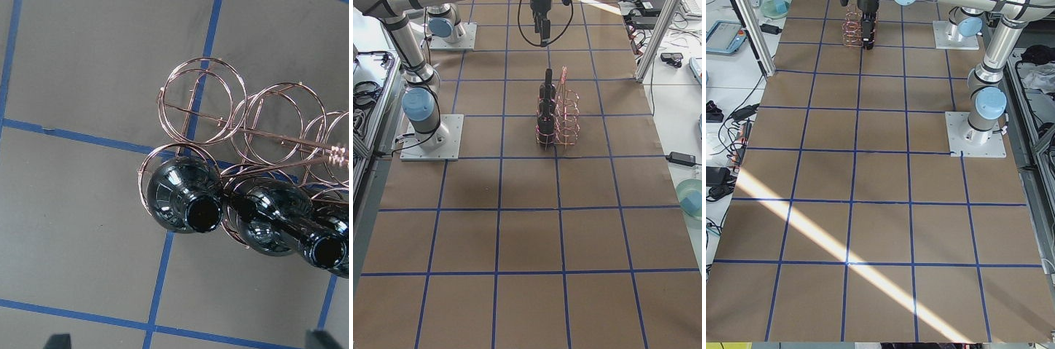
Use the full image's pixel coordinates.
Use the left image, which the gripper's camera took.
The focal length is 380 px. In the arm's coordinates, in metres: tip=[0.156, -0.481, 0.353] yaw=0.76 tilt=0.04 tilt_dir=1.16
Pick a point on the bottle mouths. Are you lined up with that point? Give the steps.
Bottle mouths: pixel (204, 215)
Going straight down, the gripper lands at: (156, 222)
Error right in the image ≈ 0.024 m
Error up in the image ≈ 0.040 m
Image right, in the arm's axes = (cos(yaw), sin(yaw)) = (cos(0.76), sin(0.76)) = (0.725, 0.689)
Image up, in the arm's axes = (-sin(yaw), cos(yaw)) = (-0.689, 0.725)
Move = error right × image right + error up × image up = 0.024 × (0.725, 0.689) + 0.040 × (-0.689, 0.725) = (-0.010, 0.046) m
Goal = tip + move = (0.156, -0.481) + (-0.010, 0.046) = (0.146, -0.435) m
Length of the move = √((-0.010)² + 0.046²) = 0.047 m
Lined up (within 0.02 m)? 0.047 ≥ 0.02, so no
